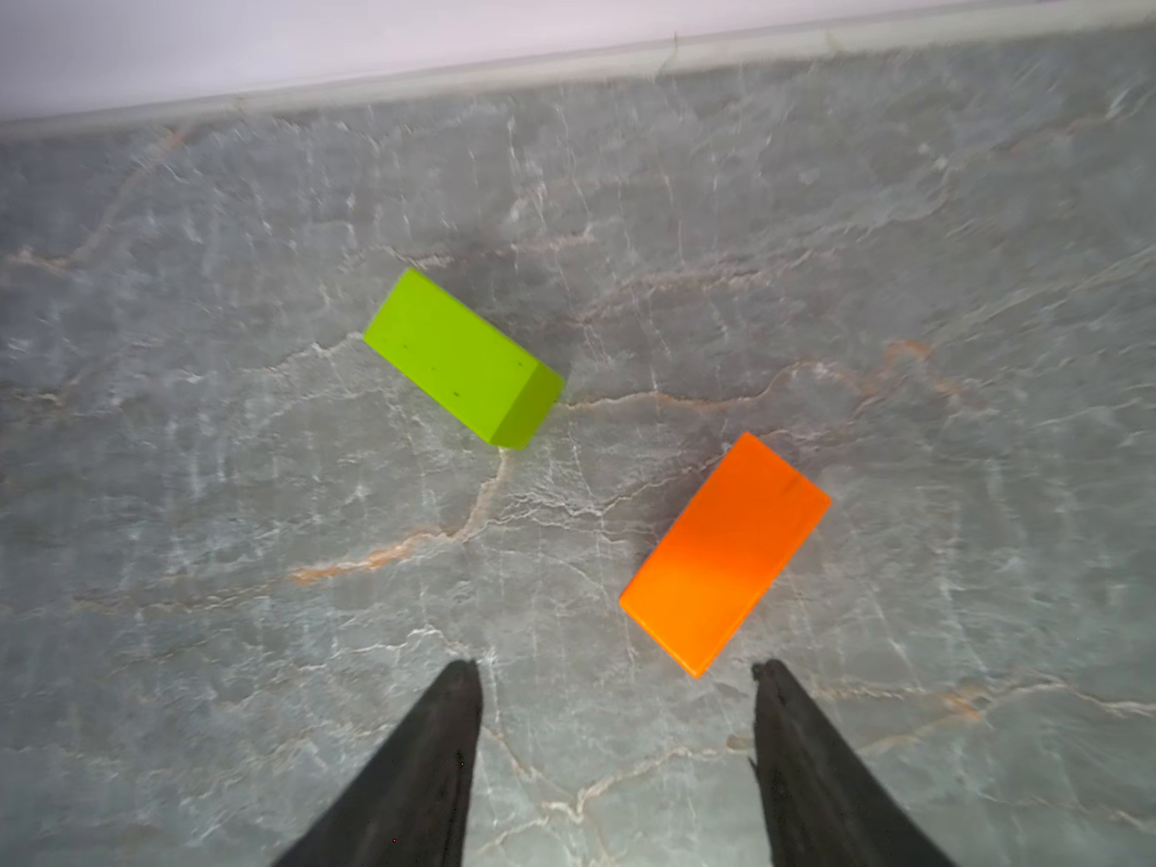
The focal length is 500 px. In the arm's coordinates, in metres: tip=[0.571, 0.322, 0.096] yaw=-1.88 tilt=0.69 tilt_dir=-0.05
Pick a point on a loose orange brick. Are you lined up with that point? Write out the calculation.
Loose orange brick: pixel (727, 549)
Spot straight below the gripper: (644, 638)
Error right in the picture ≈ 0.024 m
Error up in the picture ≈ 0.023 m
Picture right, in the arm's axes = (cos(yaw), sin(yaw)) = (cos(-1.88), sin(-1.88)) = (-0.304, -0.953)
Picture up, in the arm's axes = (-sin(yaw), cos(yaw)) = (0.953, -0.304)
Move = error right × picture right + error up × picture up = 0.024 × (-0.304, -0.953) + 0.023 × (0.953, -0.304) = (0.015, -0.030) m
Target = tip + move = (0.571, 0.322) + (0.015, -0.030) = (0.586, 0.292) m
Length of the move = √(0.015² + (-0.030)²) = 0.034 m
Lined up (within 0.02 m)? 0.034 ≥ 0.02, so no
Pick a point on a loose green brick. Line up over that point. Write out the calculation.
Loose green brick: pixel (462, 355)
Spot straight below the gripper: (644, 638)
Error right in the picture ≈ -0.060 m
Error up in the picture ≈ 0.080 m
Picture right, in the arm's axes = (cos(yaw), sin(yaw)) = (cos(-1.88), sin(-1.88)) = (-0.304, -0.953)
Picture up, in the arm's axes = (-sin(yaw), cos(yaw)) = (0.953, -0.304)
Move = error right × picture right + error up × picture up = -0.060 × (-0.304, -0.953) + 0.080 × (0.953, -0.304) = (0.094, 0.033) m
Target = tip + move = (0.571, 0.322) + (0.094, 0.033) = (0.665, 0.355) m
Length of the move = √(0.094² + 0.033²) = 0.100 m
Lined up already (within 0.02 m)? 0.100 ≥ 0.02, so no
